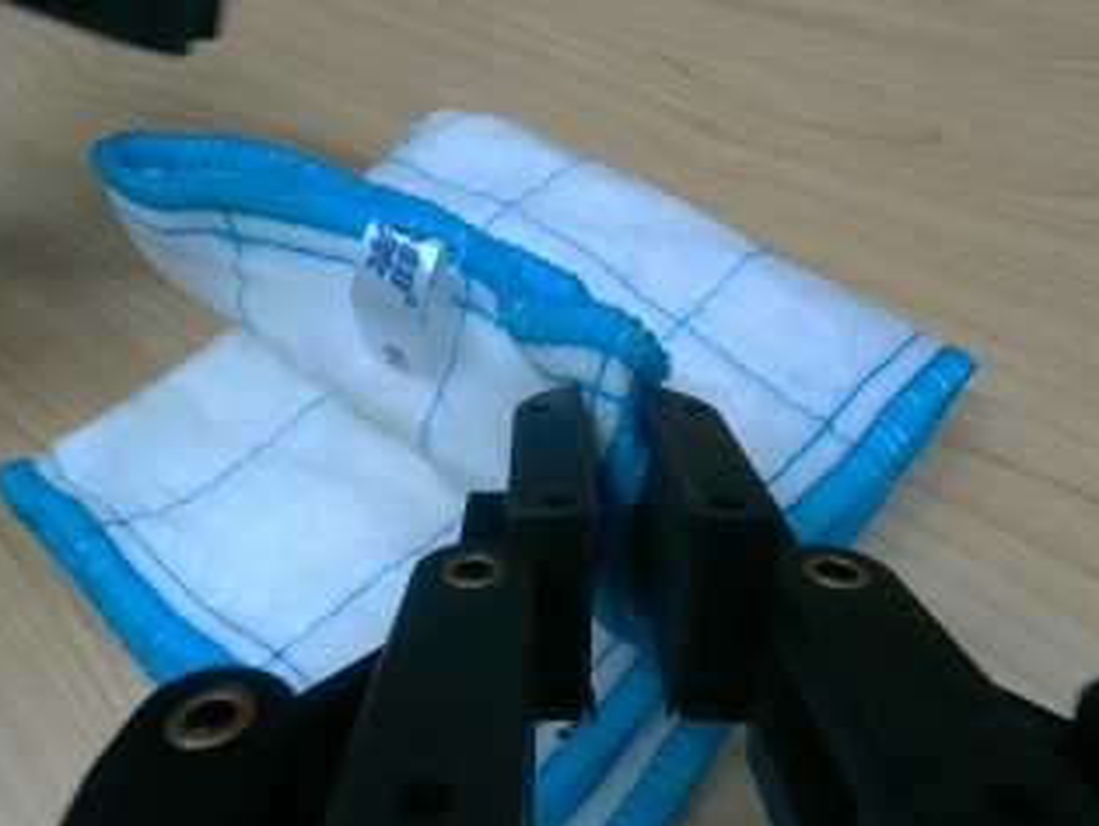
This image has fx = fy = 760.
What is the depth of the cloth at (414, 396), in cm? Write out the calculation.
Physical size ≈ 17.5 cm
Edge pixels: (99, 418), (968, 360)
Size in pixels = √((968 − 99)² + (418 − 360)²) = 871 px
Distance = focal length × physical size ÷ size in pixels = 760 × 17.5 ÷ 871 = 15.3 cm
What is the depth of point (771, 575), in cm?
7.1
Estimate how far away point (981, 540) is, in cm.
14.0
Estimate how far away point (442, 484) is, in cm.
15.6
